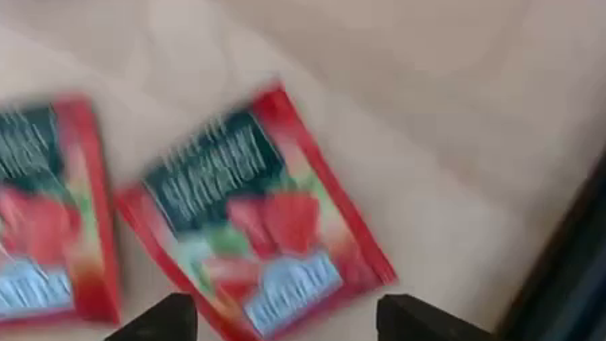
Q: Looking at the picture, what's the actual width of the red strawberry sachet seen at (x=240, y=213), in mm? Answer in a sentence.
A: The width across the red strawberry sachet seen at (x=240, y=213) works out to 63 millimetres.
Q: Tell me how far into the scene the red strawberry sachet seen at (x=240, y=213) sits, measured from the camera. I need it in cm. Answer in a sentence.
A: The red strawberry sachet seen at (x=240, y=213) lies at roughly 14.3 centimetres from the camera.
